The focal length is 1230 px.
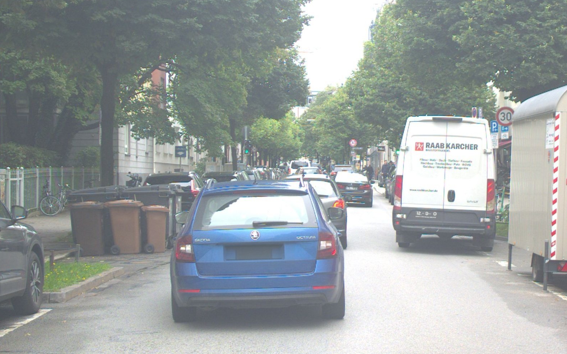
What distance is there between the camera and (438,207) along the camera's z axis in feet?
77.5

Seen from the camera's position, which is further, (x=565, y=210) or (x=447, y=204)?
(x=447, y=204)

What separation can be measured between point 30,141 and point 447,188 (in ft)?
87.5

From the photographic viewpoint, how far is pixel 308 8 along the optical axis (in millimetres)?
29295

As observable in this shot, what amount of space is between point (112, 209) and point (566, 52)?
1093cm

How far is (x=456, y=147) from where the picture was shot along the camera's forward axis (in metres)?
23.6

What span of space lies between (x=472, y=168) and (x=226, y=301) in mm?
12965

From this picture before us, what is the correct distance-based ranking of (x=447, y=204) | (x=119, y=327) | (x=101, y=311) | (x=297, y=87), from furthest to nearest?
1. (x=297, y=87)
2. (x=447, y=204)
3. (x=101, y=311)
4. (x=119, y=327)

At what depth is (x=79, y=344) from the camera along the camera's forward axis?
11.2 meters

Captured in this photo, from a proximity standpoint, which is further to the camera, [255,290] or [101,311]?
[101,311]

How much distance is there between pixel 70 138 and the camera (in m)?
46.6

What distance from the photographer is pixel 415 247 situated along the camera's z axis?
83.1 ft

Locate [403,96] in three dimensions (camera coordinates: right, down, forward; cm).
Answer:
(637, -425, 6507)

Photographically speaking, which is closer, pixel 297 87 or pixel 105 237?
pixel 105 237

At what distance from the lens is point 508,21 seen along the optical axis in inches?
1105

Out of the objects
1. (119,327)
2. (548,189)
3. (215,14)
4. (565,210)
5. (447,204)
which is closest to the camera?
(119,327)

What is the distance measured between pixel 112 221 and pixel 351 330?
13.0 m

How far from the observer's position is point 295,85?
67.7 meters

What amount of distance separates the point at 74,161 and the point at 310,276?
36060mm

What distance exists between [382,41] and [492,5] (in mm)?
40289

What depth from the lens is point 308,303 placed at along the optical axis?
1142cm

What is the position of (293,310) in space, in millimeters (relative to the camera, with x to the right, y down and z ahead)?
(97, 1234, 11420)

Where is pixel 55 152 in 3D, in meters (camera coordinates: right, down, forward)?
(-7.84, -0.83, 42.36)
